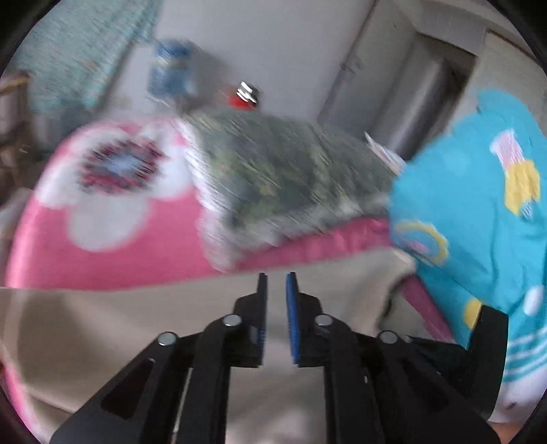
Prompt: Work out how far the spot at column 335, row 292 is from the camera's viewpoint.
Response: Maybe 0.193 metres.

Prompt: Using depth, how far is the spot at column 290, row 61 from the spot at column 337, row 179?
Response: roughly 1.484 metres

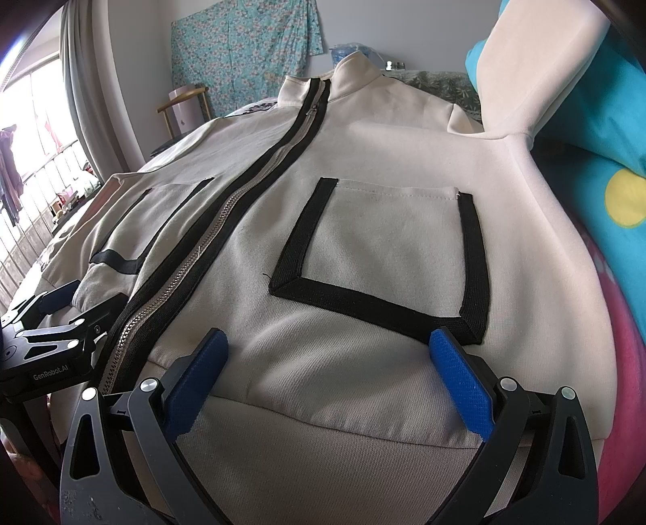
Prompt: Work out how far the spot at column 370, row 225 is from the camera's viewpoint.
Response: Maybe 0.131 metres.

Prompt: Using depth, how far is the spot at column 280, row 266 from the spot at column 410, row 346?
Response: roughly 0.069 metres

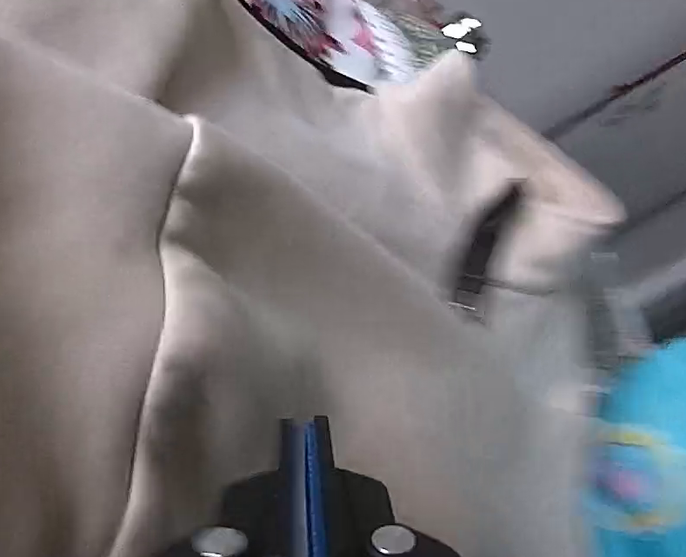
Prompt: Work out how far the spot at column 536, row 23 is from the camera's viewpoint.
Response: Maybe 1.568 metres.

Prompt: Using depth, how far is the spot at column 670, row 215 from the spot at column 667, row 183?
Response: roughly 0.178 metres

